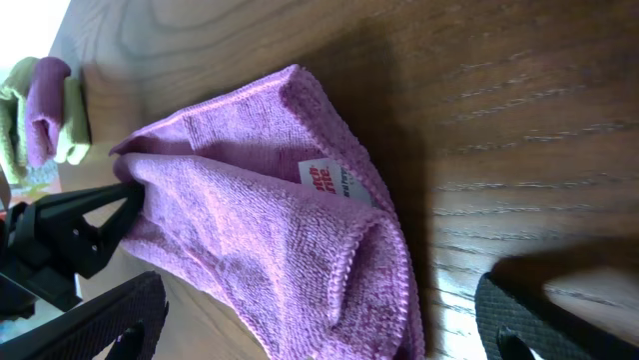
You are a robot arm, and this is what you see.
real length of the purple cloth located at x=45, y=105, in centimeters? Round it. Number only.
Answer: 17
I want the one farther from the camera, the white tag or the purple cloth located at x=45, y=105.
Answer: purple cloth
